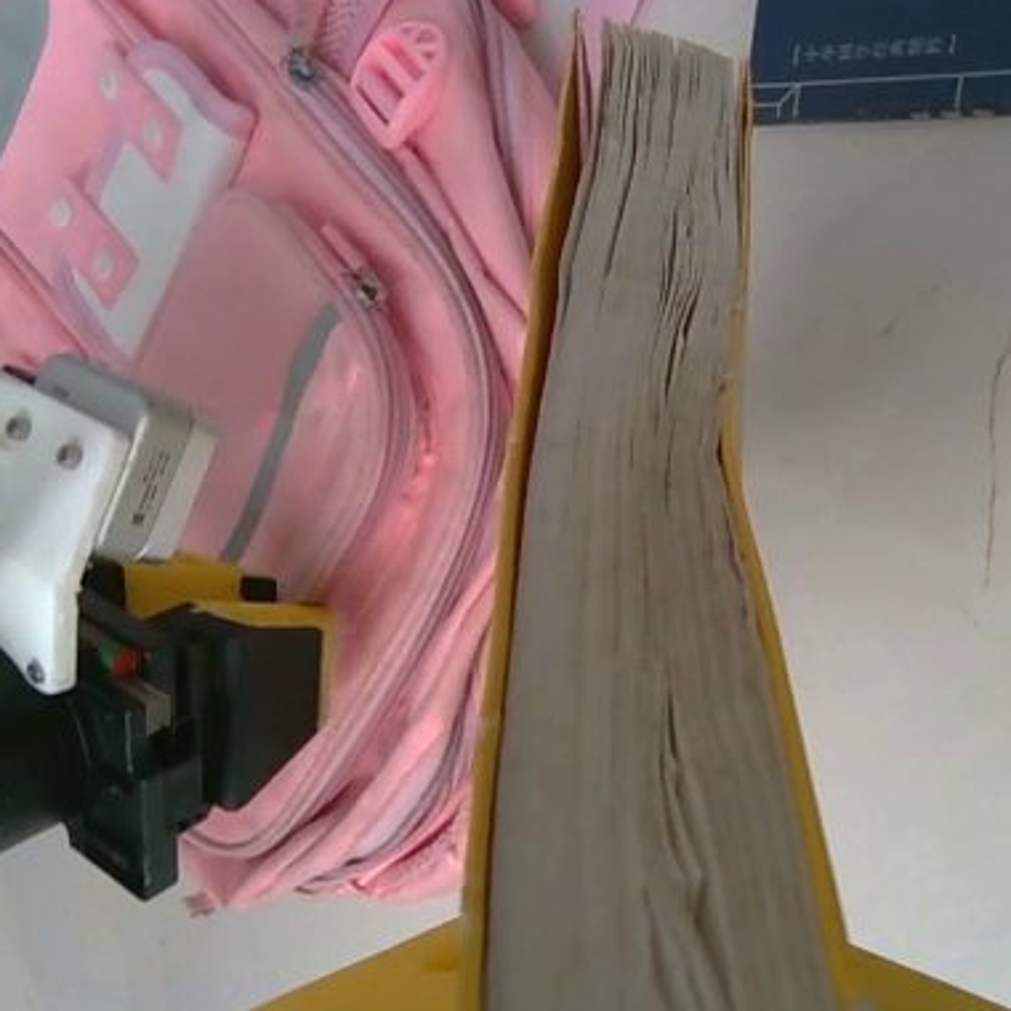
Grasp planning: width of the pink plastic buckle @ column 400, row 70? Report lengths in millimeters. No need to be exact.
39 mm
Which is closer to where the photo was taken from, the bag or the book @ column 919, row 30?
the book
